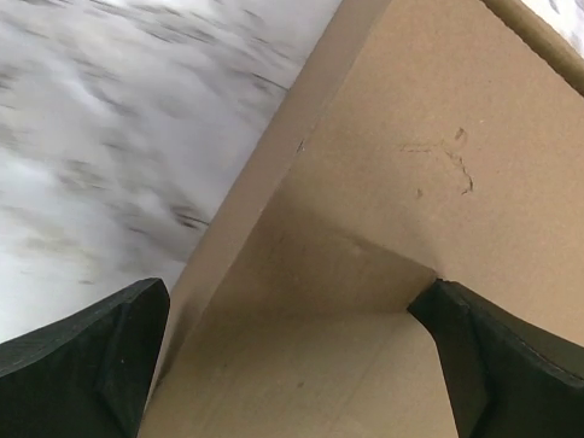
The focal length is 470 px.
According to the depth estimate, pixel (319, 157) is 13 cm from the camera.
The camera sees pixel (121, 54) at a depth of 17 cm.
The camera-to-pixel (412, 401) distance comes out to 16 cm.
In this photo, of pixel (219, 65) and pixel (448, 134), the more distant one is pixel (219, 65).
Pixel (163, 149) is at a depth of 18 cm.
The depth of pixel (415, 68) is 13 cm.
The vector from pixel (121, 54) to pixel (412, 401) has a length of 15 cm.
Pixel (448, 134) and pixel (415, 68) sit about 2 cm from each other.
